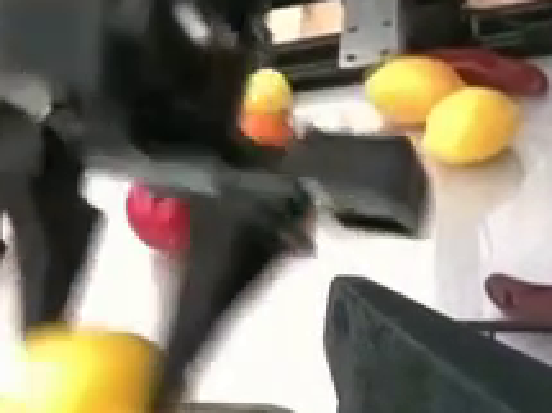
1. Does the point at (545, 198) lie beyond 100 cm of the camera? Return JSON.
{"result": false}
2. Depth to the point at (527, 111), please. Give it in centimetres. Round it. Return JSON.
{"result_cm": 70}
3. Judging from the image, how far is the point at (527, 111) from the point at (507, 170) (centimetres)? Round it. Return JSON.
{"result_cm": 8}
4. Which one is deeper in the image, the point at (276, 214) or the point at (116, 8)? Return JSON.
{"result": "point at (276, 214)"}
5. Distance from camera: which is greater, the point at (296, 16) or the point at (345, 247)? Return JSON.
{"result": "point at (296, 16)"}
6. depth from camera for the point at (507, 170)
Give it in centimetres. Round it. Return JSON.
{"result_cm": 65}
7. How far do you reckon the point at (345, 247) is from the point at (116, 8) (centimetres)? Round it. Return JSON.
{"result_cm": 41}
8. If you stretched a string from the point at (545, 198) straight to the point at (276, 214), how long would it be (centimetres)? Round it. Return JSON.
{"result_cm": 40}
